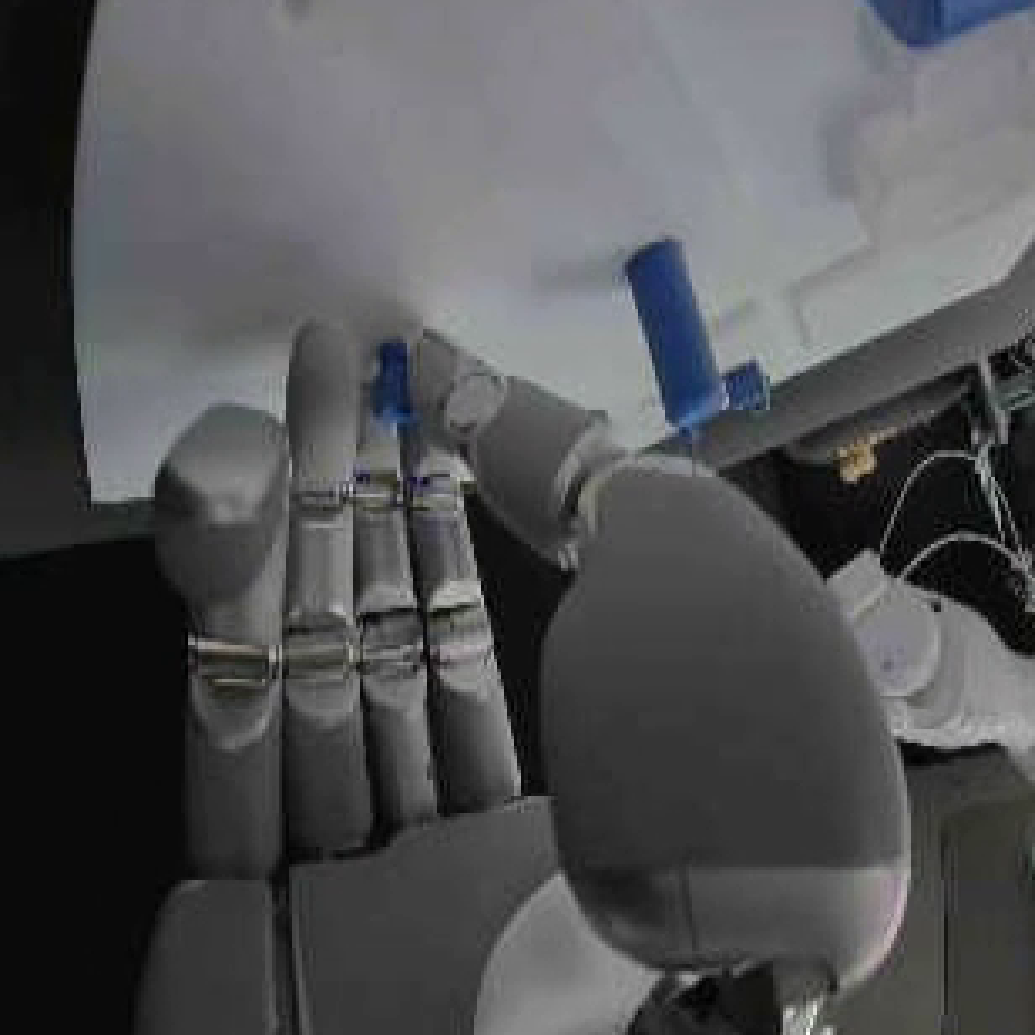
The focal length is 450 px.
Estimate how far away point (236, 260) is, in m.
0.08
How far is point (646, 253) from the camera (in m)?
0.11
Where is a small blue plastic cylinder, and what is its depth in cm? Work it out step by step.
Location: (673, 327)
Edge pixels: (652, 246), (702, 424)
Size in the image = sqrt((702 - 652)^2 + (424 - 246)^2) = 185 px
True size: about 4.3 cm
Distance = focal length * true size / size in the image = 450 * 4.3 / 185 = 10.5 cm
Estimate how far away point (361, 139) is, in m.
0.07
